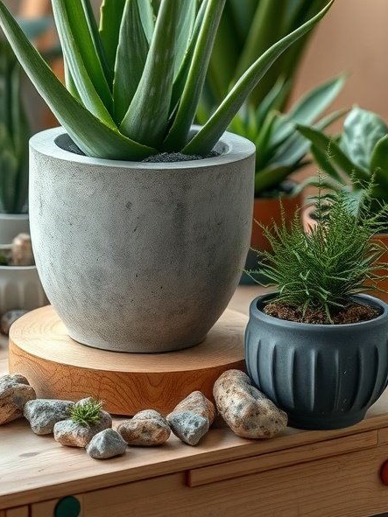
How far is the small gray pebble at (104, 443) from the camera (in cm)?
139.1
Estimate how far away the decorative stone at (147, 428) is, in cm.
141.1
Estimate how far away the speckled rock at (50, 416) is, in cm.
144.3
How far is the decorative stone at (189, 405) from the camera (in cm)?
144.5
